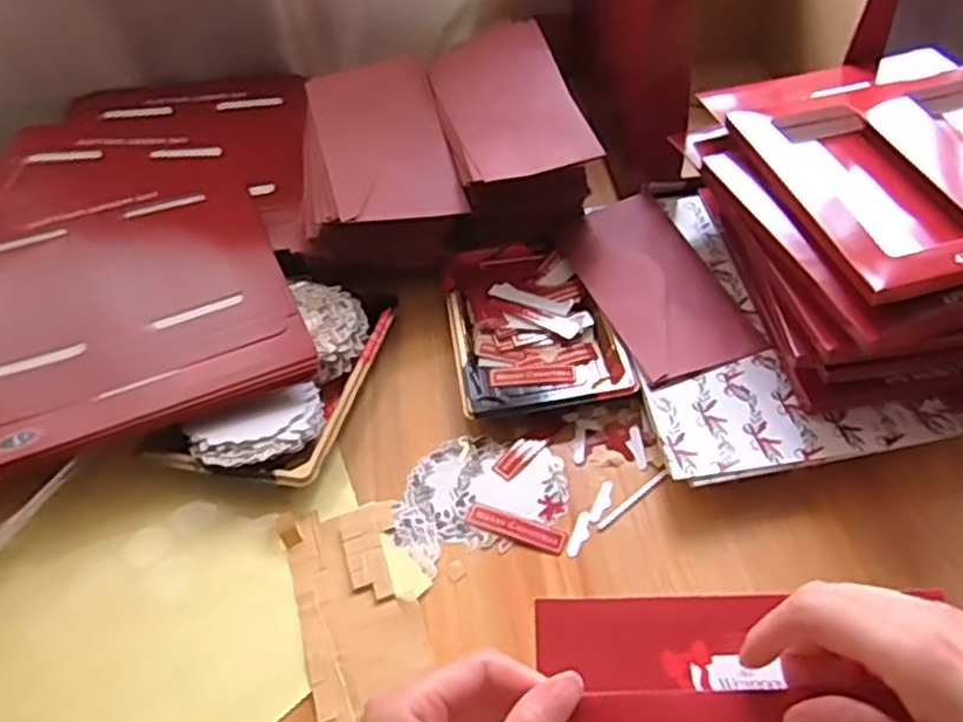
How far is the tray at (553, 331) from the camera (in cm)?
55.9
